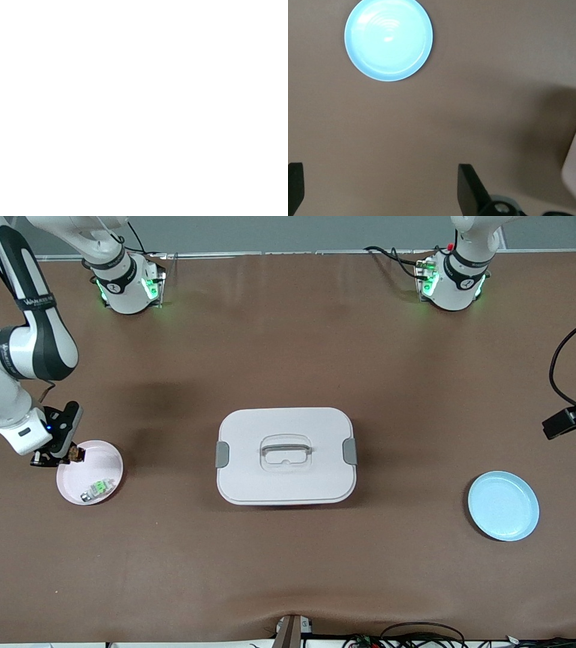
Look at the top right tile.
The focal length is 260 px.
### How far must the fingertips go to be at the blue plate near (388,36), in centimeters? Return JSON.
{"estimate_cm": 42.2}

